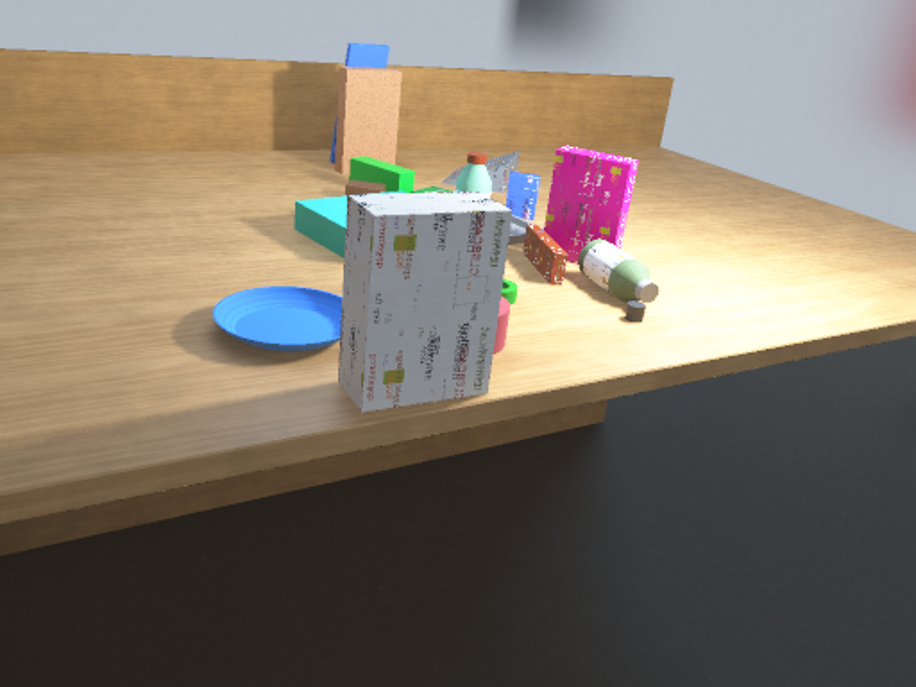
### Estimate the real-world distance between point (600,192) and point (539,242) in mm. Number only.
117

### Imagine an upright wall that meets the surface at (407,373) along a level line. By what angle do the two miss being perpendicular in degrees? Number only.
90

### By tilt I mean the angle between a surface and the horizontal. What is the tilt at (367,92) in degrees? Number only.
90

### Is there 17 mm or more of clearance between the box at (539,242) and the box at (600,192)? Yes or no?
no

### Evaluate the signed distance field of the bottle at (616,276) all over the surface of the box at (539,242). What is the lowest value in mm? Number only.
31

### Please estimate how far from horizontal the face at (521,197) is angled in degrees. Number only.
90

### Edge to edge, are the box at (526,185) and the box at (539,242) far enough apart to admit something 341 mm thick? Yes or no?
no

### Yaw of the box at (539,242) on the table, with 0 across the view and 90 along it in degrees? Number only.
77

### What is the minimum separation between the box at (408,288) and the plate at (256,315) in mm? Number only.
53

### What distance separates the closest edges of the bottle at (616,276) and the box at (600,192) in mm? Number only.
16

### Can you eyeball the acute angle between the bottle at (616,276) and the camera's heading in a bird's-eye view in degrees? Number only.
25

